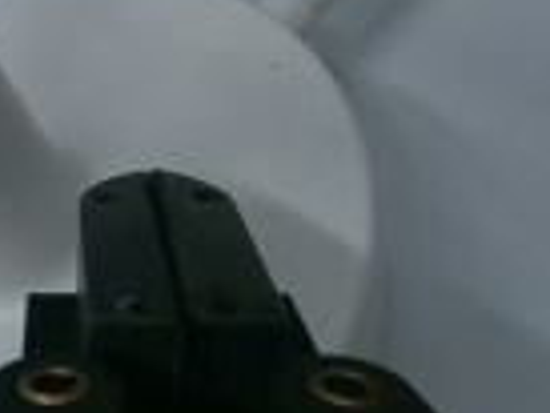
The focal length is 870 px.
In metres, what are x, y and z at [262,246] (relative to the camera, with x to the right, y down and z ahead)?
(-0.002, 0.005, 0.116)

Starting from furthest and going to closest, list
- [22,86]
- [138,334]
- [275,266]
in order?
[22,86] → [275,266] → [138,334]

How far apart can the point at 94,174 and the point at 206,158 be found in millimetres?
17

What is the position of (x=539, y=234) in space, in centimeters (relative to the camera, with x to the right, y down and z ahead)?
(3.8, 0.4, 14.5)

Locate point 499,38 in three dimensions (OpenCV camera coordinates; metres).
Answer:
(0.038, -0.029, 0.165)

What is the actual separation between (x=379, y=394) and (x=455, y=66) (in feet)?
0.33

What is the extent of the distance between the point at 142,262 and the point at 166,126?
49 mm

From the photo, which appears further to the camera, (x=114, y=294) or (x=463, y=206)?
(x=463, y=206)

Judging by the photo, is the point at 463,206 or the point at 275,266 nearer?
the point at 275,266

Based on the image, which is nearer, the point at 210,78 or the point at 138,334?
the point at 138,334

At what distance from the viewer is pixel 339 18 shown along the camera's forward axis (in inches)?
6.82

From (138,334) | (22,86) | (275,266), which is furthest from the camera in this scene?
(22,86)

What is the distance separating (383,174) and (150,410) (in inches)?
3.44

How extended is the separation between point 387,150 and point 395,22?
2.8 cm

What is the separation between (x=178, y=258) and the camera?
0.274 ft

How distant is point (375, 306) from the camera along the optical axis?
0.390 feet

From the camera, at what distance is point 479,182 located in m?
0.15

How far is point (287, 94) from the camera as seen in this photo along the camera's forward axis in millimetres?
129

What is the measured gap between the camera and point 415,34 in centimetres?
16.8

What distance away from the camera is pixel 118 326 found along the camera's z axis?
73mm

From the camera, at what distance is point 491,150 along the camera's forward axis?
154 millimetres

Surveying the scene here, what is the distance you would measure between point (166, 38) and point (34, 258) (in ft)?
0.14

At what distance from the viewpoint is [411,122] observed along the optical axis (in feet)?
0.52
